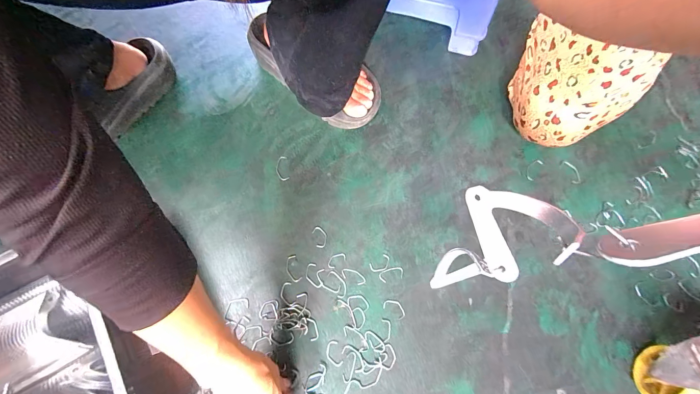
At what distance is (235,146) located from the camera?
492 mm

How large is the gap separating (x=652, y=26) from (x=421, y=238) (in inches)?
13.46

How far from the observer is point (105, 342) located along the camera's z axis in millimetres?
309

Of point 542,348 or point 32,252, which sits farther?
point 542,348

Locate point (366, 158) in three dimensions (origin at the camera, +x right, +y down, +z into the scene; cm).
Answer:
(2.5, -6.1, 48.6)

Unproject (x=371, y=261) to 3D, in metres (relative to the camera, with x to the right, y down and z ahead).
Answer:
(0.031, 0.094, 0.445)

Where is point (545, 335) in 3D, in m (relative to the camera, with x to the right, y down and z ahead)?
(0.264, 0.187, 0.417)

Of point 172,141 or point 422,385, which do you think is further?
point 172,141

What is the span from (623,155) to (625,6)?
1.479 feet

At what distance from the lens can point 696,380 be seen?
0.333 meters

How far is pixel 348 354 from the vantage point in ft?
1.351

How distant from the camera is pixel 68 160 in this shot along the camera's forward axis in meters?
0.173

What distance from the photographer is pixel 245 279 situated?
17.26 inches

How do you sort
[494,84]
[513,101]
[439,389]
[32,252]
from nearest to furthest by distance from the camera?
1. [32,252]
2. [439,389]
3. [513,101]
4. [494,84]

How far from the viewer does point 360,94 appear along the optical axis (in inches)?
18.71

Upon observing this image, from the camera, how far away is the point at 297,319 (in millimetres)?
422

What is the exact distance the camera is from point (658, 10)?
14.0 centimetres

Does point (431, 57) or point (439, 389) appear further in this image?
point (431, 57)

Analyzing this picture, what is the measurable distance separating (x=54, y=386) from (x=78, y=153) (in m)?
0.352

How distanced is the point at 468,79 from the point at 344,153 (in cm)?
25.1

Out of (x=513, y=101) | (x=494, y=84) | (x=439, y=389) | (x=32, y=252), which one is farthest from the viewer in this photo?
(x=494, y=84)

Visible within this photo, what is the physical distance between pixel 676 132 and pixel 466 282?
16.98 inches

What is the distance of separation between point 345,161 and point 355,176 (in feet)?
0.099
